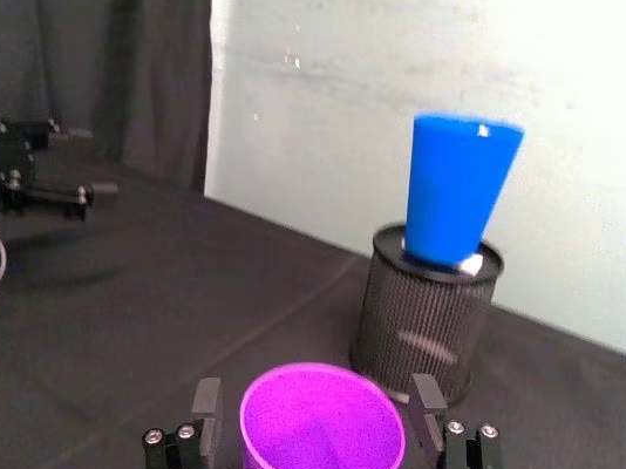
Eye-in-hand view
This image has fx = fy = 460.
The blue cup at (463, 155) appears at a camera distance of 9.8 inches.
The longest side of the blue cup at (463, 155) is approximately 3.8 inches.
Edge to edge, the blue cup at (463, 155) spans 2.0 inches.
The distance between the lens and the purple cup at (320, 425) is 6.9 inches.
